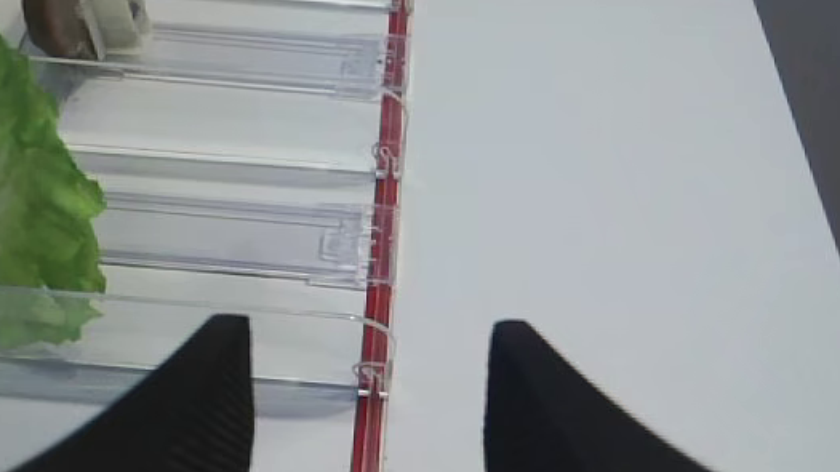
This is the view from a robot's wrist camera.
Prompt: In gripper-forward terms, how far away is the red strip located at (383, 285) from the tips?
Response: Approx. 187mm.

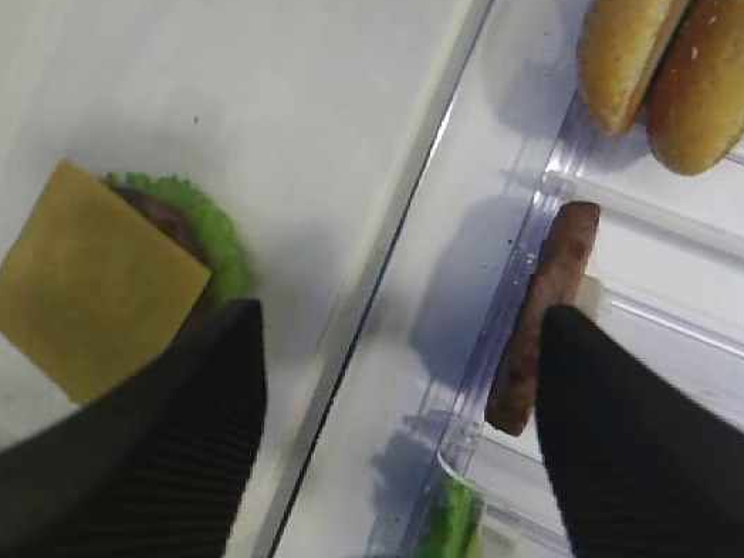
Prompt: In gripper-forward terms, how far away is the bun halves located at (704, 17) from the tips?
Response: Approx. 135mm.

